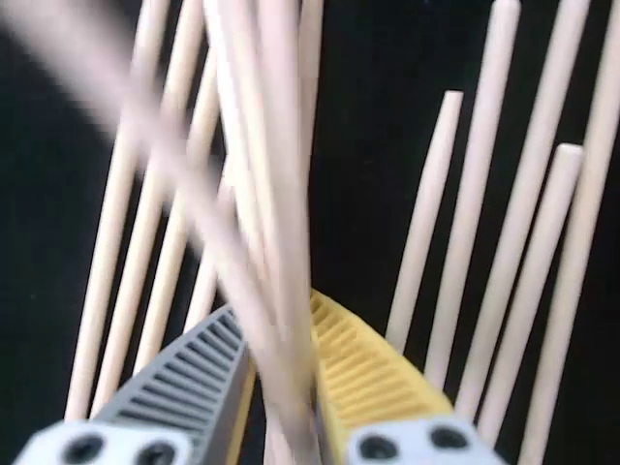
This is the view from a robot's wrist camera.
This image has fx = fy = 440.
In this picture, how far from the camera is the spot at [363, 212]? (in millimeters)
I'd estimate 120 millimeters.

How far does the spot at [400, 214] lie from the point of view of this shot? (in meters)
Around 0.119 meters.

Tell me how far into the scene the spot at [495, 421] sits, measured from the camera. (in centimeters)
Roughly 12.6 centimeters.

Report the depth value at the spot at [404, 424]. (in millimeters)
The depth is 78 millimeters.

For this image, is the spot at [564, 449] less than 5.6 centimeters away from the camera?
nope

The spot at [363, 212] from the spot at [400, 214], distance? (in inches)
Somewhere around 0.4 inches.

